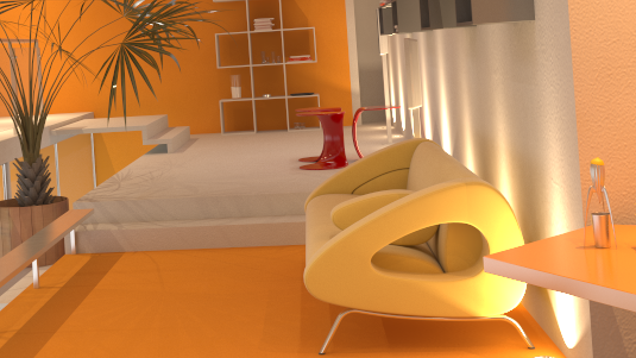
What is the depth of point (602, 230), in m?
3.34
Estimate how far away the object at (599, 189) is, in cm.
336.2
